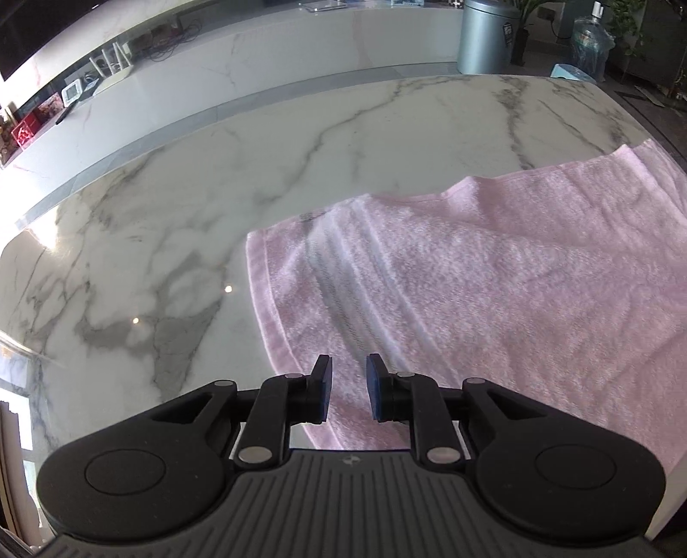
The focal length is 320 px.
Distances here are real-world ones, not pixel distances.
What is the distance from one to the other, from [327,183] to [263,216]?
0.206 feet

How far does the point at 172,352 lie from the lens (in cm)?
20.3

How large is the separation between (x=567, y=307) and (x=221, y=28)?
1.53 metres

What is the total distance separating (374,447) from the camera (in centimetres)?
16.9

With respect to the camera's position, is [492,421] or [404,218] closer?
[492,421]

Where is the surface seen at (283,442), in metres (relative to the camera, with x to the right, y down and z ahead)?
(-0.015, 0.036, 0.066)

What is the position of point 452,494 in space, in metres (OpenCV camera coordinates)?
(0.019, 0.038, 0.047)

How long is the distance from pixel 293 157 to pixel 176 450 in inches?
11.33

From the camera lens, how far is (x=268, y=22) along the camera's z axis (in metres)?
0.93

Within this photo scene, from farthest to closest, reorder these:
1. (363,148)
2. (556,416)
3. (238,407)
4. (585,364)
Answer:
(363,148) > (585,364) > (238,407) > (556,416)

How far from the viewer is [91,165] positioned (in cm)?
105.6

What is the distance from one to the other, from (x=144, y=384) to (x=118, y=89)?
1.35 meters

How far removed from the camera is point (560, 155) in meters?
0.29

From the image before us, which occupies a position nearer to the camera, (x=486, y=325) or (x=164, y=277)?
(x=486, y=325)

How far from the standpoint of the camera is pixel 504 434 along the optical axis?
0.203 feet

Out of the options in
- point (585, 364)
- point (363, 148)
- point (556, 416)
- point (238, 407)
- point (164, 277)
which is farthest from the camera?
point (363, 148)

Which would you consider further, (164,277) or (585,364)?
(164,277)

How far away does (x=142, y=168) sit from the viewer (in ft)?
1.04

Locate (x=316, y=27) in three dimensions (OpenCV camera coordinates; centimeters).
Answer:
(-13.2, -103.8, 97.8)

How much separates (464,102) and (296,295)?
0.32 meters

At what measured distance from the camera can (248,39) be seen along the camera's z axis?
93.6 centimetres

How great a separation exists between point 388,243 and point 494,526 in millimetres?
211

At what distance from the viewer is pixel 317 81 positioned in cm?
117.6
